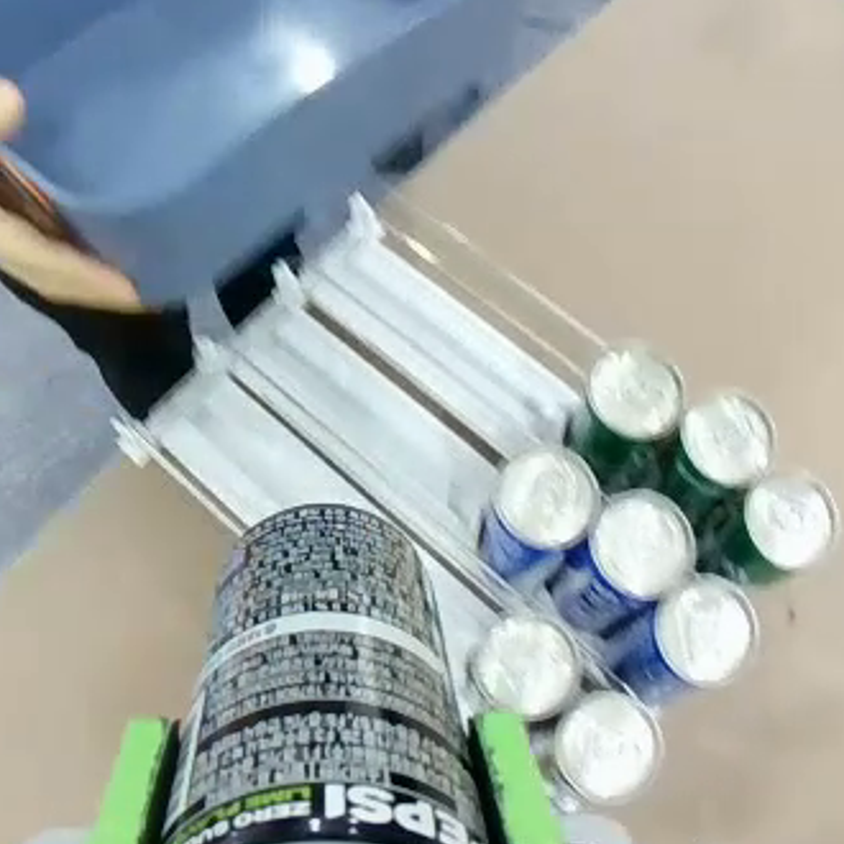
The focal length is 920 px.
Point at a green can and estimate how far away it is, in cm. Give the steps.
Location: (627, 415)
Edge pixels: (583, 402), (669, 435)
Span in the image = sqrt((669 - 583)^2 + (435 - 402)^2) = 92 px
Real span: about 4.7 cm
Distance = focal length * real span / span in the image = 920 * 4.7 / 92 = 47.0 cm
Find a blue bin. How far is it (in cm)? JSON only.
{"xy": [236, 26], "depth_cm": 46.9}
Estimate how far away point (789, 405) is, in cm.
58.6
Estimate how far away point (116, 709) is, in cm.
56.5
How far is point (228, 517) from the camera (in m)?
0.596
